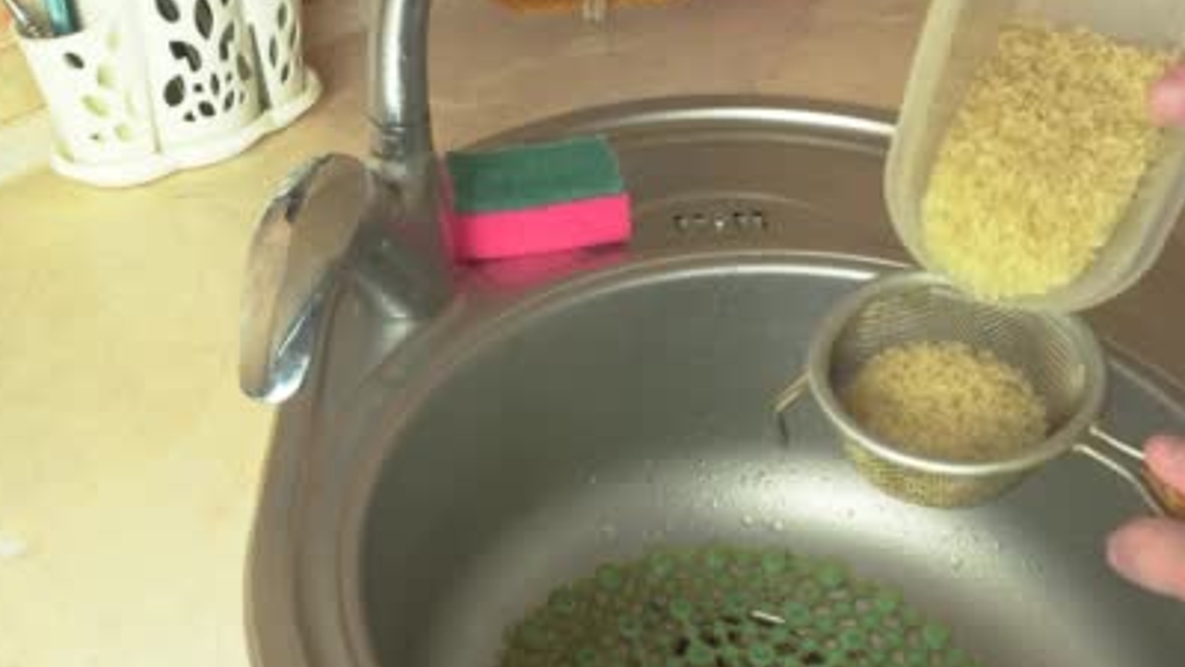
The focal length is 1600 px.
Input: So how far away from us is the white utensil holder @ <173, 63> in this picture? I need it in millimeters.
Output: 975 millimeters
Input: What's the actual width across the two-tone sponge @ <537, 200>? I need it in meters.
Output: 0.063 meters
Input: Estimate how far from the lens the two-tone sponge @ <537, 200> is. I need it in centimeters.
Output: 93.9 centimeters
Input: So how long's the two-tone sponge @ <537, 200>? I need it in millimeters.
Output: 102 millimeters
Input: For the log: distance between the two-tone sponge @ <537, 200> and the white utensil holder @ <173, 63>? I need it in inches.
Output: 9.5 inches
